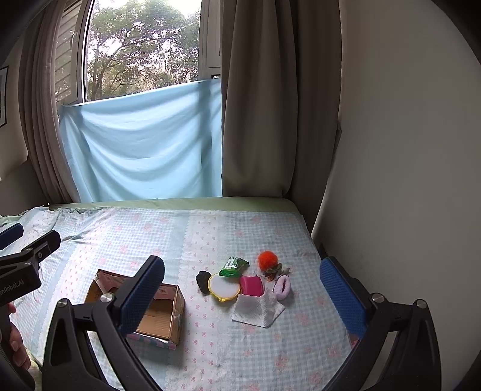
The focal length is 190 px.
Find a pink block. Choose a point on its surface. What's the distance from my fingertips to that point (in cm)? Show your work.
Where the fingertips would meet: pixel (242, 257), depth ~ 12.9 cm
Pink block: pixel (252, 285), depth ~ 55.1 cm
Forward = object depth - fingertip depth = 55.1 - 12.9 = 42.2 cm
Right of the fingertips ~ 3.4 cm
Down from the fingertips ~ 21.5 cm
Straight-line distance = sqrt(forward**2 + right**2 + down**2) = sqrt(42.2**2 + 3.4**2 + 21.5**2) = 47.5 cm
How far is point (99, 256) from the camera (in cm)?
63.3
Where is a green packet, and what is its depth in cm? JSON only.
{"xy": [234, 266], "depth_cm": 59.6}
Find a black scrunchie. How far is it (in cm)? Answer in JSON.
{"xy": [203, 281], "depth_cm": 56.9}
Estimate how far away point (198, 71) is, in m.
0.808
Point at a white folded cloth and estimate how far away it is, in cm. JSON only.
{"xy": [257, 308], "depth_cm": 51.5}
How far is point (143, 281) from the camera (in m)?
0.084
